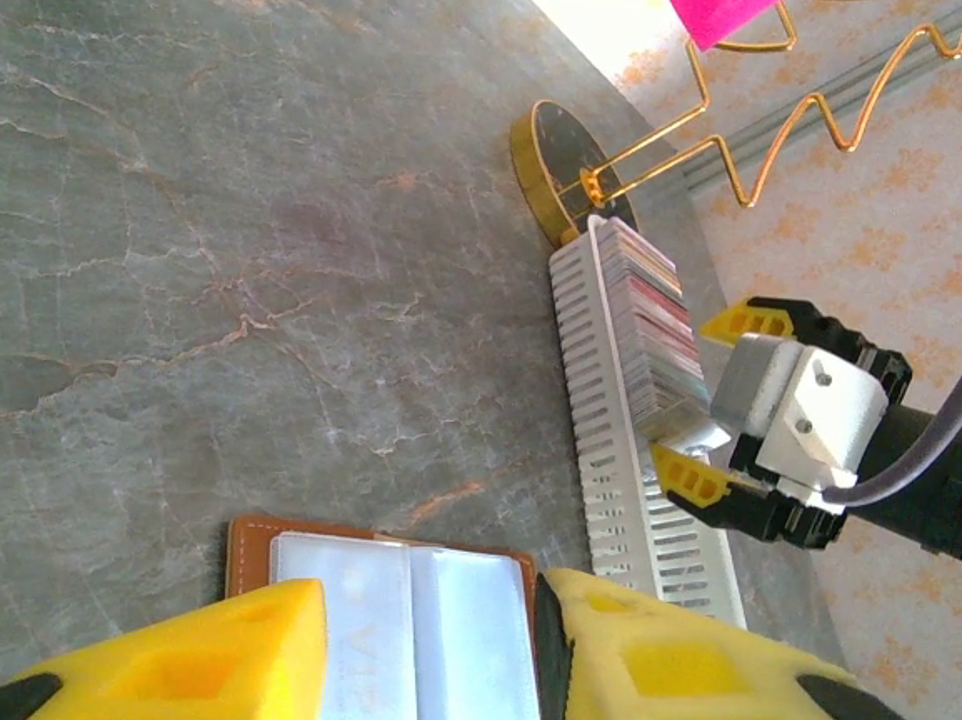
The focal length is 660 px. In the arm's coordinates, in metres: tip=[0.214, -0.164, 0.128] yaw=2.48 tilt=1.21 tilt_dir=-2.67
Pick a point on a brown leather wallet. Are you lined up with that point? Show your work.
Brown leather wallet: at (252, 532)
Going straight down, the gripper lands at: (81, 673)
Offset right in the picture ≈ 0.039 m
Offset up in the picture ≈ 0.043 m
Picture right, in the arm's axes = (cos(yaw), sin(yaw)) = (cos(2.48), sin(2.48)) = (-0.789, 0.614)
Picture up, in the arm's axes = (-sin(yaw), cos(yaw)) = (-0.614, -0.789)
Move = offset right × picture right + offset up × picture up = 0.039 × (-0.789, 0.614) + 0.043 × (-0.614, -0.789) = (-0.057, -0.010) m
Goal = tip + move = (0.214, -0.164) + (-0.057, -0.010) = (0.157, -0.174) m
Distance to move = √((-0.057)² + (-0.010)²) = 0.058 m
Lined up (within 0.02 m)? 0.058 ≥ 0.02, so no
